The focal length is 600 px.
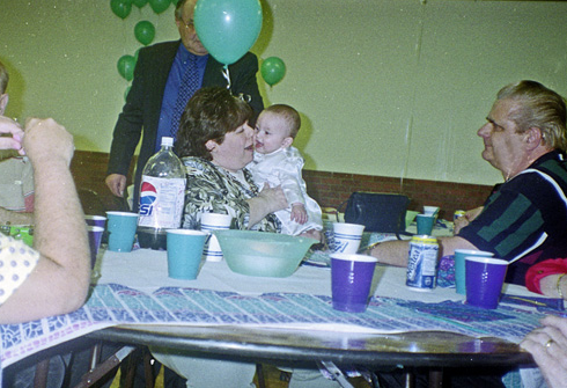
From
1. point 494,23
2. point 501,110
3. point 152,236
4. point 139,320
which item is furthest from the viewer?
point 494,23

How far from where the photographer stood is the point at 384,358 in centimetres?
88

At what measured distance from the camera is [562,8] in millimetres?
6919

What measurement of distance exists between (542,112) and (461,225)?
1019 millimetres

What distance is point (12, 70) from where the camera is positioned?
792 cm

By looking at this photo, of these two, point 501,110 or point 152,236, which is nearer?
point 152,236

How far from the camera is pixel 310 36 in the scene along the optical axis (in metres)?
7.39

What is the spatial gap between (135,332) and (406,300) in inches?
24.5

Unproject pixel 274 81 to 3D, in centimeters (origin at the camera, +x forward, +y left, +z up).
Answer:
(710, 11, 132)

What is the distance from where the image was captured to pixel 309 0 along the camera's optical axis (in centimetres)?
735

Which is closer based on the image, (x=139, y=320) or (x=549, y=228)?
(x=139, y=320)

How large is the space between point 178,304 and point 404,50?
660cm

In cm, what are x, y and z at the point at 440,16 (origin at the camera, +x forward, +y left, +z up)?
(711, -179, 204)

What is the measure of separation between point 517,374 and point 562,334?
0.18m

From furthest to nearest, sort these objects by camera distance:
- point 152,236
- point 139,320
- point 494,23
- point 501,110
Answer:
1. point 494,23
2. point 501,110
3. point 152,236
4. point 139,320

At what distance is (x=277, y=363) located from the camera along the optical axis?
6.04 feet

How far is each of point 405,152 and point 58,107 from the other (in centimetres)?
451

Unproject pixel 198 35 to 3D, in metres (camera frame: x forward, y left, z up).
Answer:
(3.02, 0.43, 0.80)

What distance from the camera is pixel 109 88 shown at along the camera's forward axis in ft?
25.2

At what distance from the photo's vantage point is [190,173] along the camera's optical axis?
2.20m

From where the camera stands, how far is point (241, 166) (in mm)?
2535

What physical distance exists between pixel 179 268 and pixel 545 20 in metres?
6.81

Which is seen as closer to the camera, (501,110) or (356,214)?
(501,110)
